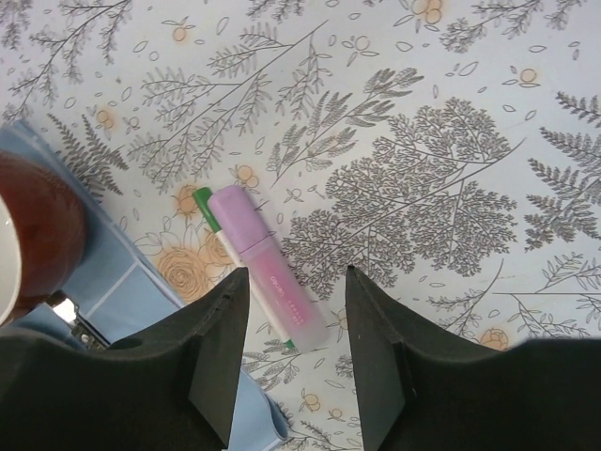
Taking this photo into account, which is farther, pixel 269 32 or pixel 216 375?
pixel 269 32

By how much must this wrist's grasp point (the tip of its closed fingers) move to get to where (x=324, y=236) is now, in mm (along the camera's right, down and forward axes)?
(17, -15, 90)

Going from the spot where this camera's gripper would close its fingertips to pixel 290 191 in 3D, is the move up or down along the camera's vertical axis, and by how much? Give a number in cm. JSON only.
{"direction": "up", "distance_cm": 4.4}

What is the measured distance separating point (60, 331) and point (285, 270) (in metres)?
0.191

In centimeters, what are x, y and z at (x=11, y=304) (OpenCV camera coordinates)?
(-15.3, 4.0, 19.3)

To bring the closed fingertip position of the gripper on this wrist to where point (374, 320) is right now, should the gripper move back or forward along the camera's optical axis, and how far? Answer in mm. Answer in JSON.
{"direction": "back", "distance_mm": 57}

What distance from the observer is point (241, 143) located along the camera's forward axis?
23.9 centimetres

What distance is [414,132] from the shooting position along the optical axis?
0.218 meters

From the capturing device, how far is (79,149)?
26.1 cm

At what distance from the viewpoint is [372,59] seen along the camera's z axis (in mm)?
215

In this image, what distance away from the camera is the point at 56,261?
215 mm

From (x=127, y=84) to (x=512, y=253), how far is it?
26.9cm

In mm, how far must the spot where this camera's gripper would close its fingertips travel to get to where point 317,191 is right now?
97

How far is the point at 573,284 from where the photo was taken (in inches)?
8.56

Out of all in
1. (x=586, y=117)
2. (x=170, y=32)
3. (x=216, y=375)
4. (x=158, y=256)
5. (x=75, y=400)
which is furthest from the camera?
(x=158, y=256)

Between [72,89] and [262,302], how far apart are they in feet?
0.646

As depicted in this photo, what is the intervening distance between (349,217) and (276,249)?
0.167ft

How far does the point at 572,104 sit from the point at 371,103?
109mm

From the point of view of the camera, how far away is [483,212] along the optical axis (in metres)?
0.220

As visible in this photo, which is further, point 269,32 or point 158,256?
point 158,256

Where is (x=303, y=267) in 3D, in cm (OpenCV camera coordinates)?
(0.2, 2.5, 24.6)

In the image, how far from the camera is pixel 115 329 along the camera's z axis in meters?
0.278

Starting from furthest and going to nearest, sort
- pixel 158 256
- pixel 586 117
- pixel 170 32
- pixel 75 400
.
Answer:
pixel 158 256, pixel 170 32, pixel 586 117, pixel 75 400

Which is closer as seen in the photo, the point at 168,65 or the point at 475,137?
the point at 475,137

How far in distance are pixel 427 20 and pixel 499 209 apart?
0.117 m

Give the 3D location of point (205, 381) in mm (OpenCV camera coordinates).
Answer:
(-21, 33, 81)

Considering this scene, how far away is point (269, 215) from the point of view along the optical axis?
24.4 cm
